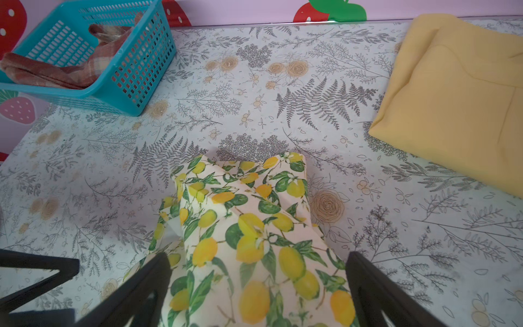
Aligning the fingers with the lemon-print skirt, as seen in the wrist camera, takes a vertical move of 4.3 centimeters down.
